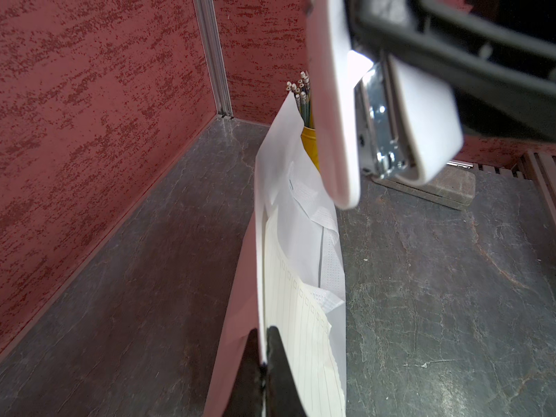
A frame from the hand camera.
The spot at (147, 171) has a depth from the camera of 488 mm.
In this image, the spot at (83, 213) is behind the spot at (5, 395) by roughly 104 mm.
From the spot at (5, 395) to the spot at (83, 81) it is 408 mm.
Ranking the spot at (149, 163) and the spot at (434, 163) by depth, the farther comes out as the spot at (149, 163).
